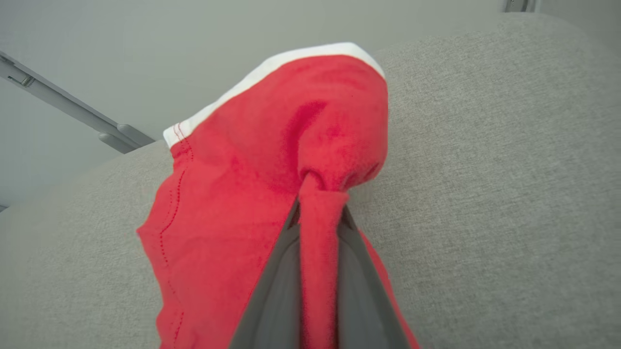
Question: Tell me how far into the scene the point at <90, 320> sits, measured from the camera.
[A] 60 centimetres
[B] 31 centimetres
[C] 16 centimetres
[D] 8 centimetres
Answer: C

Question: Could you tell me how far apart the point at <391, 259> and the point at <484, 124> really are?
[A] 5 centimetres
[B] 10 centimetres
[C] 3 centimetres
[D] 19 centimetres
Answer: B

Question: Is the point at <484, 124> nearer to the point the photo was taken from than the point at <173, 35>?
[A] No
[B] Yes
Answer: B

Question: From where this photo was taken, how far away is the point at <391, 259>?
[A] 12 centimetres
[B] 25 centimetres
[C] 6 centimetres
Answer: A

